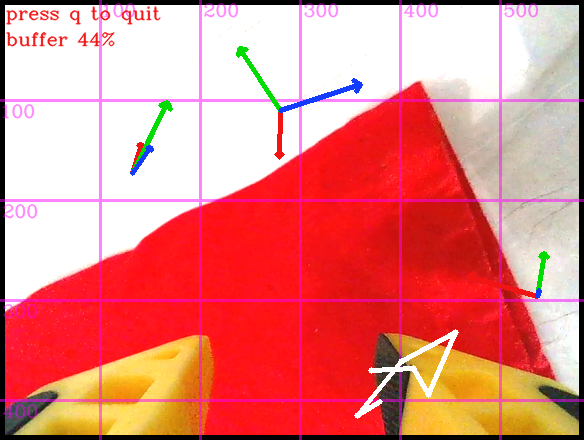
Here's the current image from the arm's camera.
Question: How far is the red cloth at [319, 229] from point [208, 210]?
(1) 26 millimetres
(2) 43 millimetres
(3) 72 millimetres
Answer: (2) 43 millimetres

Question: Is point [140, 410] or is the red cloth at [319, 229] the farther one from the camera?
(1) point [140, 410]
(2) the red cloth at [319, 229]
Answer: (2) the red cloth at [319, 229]

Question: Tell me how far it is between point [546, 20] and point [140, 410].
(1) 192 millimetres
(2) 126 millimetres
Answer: (2) 126 millimetres

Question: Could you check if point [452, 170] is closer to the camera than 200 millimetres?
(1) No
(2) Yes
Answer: (2) Yes

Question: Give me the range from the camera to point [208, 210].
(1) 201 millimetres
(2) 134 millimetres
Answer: (2) 134 millimetres

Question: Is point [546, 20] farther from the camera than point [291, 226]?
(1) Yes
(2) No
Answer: (2) No

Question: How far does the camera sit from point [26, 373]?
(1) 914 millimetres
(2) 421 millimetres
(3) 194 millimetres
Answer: (3) 194 millimetres

